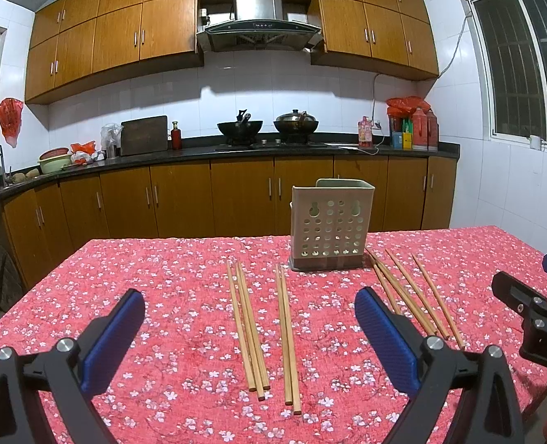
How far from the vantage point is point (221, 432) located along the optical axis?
0.153 metres

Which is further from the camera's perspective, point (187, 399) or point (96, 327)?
point (187, 399)

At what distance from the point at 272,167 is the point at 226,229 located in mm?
472

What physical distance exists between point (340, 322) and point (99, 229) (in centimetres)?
170.8

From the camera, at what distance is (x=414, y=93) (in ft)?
6.502

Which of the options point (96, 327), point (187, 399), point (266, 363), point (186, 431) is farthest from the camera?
point (266, 363)

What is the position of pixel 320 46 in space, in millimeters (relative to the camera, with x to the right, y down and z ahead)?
(384, -1306, 1537)

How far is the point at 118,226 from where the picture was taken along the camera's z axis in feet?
4.762

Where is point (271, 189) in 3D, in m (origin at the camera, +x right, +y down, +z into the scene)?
(-0.014, -0.198, 1.523)

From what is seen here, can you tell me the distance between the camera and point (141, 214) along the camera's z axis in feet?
4.764

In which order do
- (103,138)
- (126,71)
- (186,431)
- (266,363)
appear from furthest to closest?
(103,138) > (126,71) > (266,363) > (186,431)

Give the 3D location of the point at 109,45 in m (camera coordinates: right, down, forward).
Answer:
(-1.155, -1.302, 1.209)

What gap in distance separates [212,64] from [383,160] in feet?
4.913

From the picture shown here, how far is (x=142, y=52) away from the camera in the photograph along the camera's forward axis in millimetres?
1285

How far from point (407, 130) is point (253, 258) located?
208.0 cm

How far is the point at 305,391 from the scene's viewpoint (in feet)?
0.652

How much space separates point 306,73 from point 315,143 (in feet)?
2.011

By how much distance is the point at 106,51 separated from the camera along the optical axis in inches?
48.04

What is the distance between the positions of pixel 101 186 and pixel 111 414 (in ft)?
5.230

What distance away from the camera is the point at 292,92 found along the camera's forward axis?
1.871 meters

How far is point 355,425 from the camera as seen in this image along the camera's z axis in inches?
6.18

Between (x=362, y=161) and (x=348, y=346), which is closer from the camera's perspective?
(x=348, y=346)

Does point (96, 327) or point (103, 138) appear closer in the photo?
point (96, 327)
